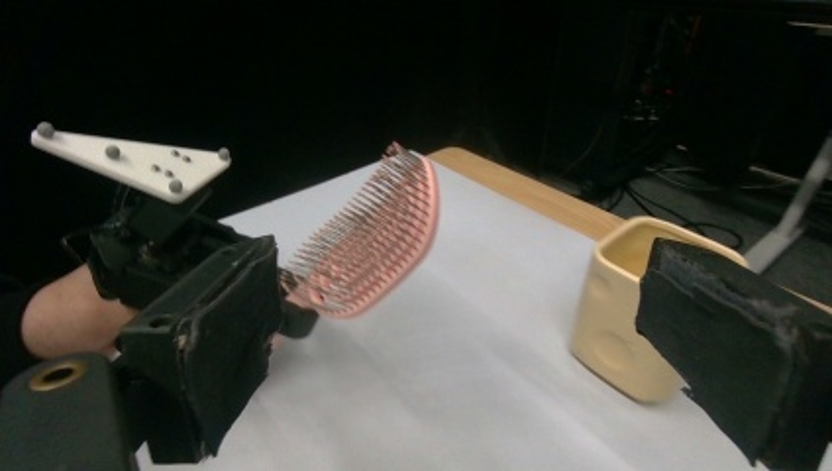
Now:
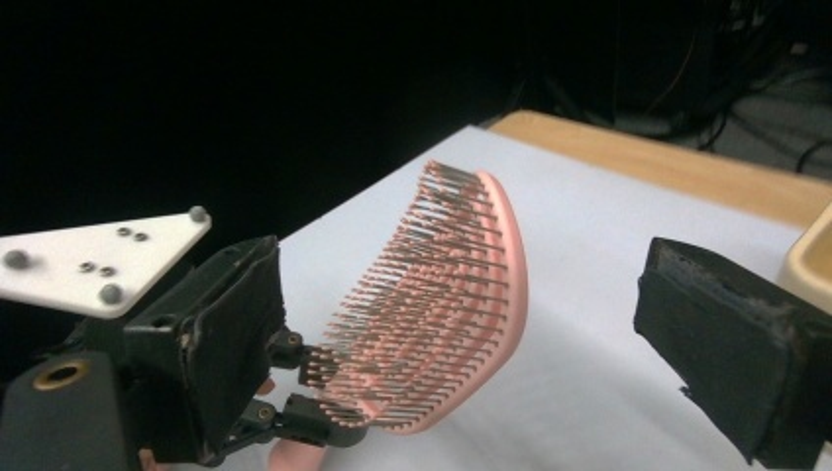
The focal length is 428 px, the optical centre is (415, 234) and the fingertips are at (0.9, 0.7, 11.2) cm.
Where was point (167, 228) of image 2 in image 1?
[202, 158]
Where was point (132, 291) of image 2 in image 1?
[187, 190]
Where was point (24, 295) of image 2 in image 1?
[120, 175]
